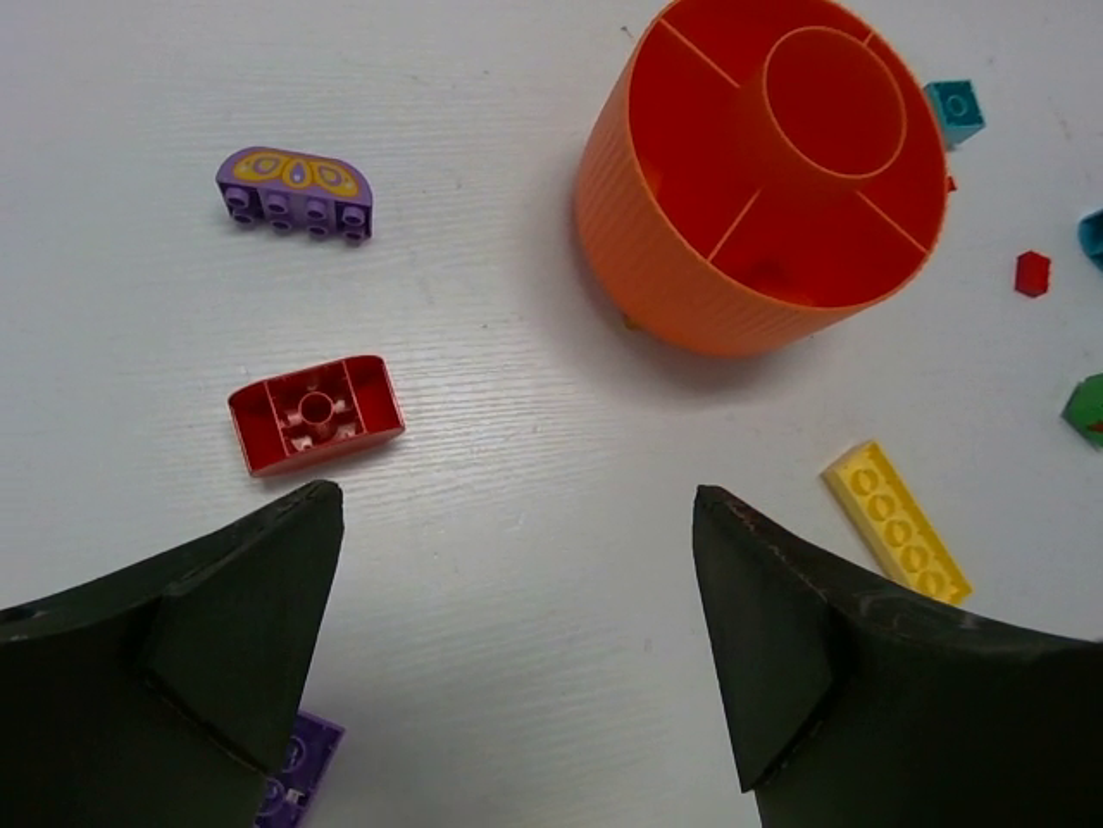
Query: If this photo were rotated 90 degrees clockwise, would the purple arched brick at (297,192) end up nearer the top or bottom?
Result: Top
Query: Would a gripper starting at the right edge of the image have more or less risk of hitting the purple arched brick at (297,192) than one at the left edge?
Result: Less
